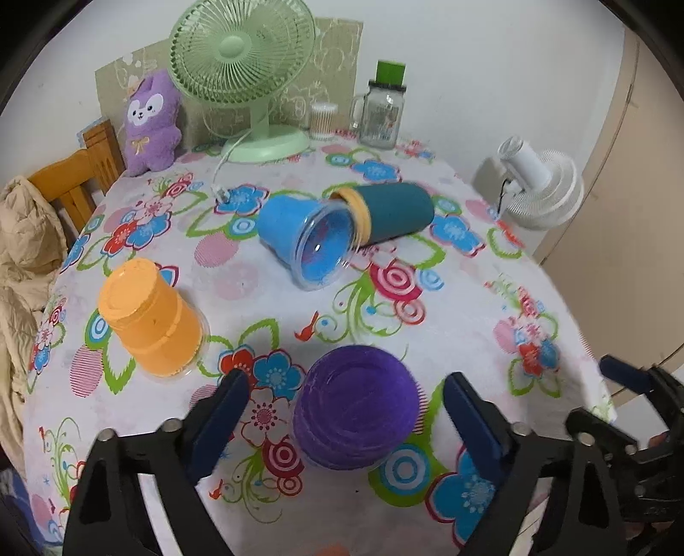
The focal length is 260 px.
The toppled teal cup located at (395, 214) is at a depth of 25.2 cm.
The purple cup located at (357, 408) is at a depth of 10.4 cm.
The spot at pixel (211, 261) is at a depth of 24.8 cm.
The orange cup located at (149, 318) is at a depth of 13.1 cm.
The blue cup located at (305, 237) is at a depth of 18.8 cm.
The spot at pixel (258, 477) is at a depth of 14.0 cm.
